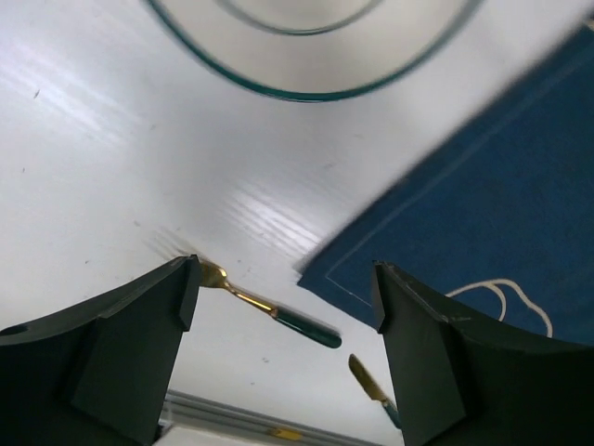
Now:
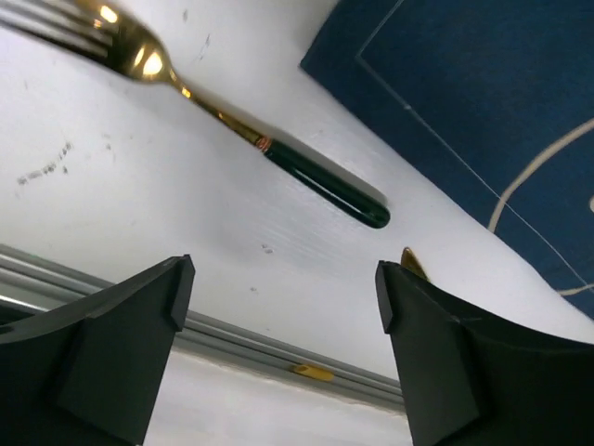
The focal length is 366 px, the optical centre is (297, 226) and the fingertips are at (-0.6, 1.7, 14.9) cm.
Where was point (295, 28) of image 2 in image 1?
[296, 265]
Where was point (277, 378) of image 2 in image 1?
[260, 442]
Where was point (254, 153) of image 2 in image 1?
[268, 318]
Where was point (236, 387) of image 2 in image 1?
out of view
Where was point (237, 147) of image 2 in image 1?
[257, 313]
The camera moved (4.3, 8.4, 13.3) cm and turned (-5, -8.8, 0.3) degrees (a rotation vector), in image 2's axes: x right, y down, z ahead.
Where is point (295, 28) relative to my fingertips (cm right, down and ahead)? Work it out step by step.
In image 1: (296, 265)
Lens distortion: small
Without the rotation = (296, 265) rotated by (5, 8.8, -0.3) degrees = (353, 233)
Shift in y = 233 − 28 = 205 px
Pixels from centre = 233 − 226 = 7 px
Depth = (focal length × move down − pixels from centre × move ahead) ÷ shift = (366 × 8.4 − 7 × 13.3) ÷ 205 = (3074.4 − 93.1) ÷ 205 = 2981.3 ÷ 205 = 14.5 cm
Right of the camera = (x − centre x) × depth ÷ focal length = (295 − 297) × 14.5 ÷ 366 = -0.1 cm
Down from the camera = (y − centre y) × depth ÷ focal length = (28 − 226) × 14.5 ÷ 366 = -7.8 cm
From the fingertips = (right, down, depth) − fingertips = (-0.1, -7.8, 14.5) − (-0.6, 1.7, 14.9) = (0.5, -9.5, -0.4) cm
If I closed now, would that point be between the fingertips? no
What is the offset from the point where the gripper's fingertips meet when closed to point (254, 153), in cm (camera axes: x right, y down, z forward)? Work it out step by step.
In image 1: (268, 318)
Lens distortion: small
Without the rotation = (268, 318) rotated by (5, 8.8, -0.3) degrees = (325, 285)
Shift in y = 285 − 153 = 132 px
Pixels from centre = 285 − 226 = 59 px
Depth = (focal length × move down − pixels from centre × move ahead) ÷ shift = (366 × 8.4 − 59 × 13.3) ÷ 132 = (3074.4 − 784.7) ÷ 132 = 2289.7 ÷ 132 = 17.3 cm
Right of the camera = (x − centre x) × depth ÷ focal length = (254 − 297) × 17.3 ÷ 366 = -2.0 cm
Down from the camera = (y − centre y) × depth ÷ focal length = (153 − 226) × 17.3 ÷ 366 = -3.5 cm
From the fingertips = (right, down, depth) − fingertips = (-2.0, -3.5, 17.3) − (-0.6, 1.7, 14.9) = (-1.4, -5.2, 2.4) cm
If I closed now, would that point be between the fingertips? no
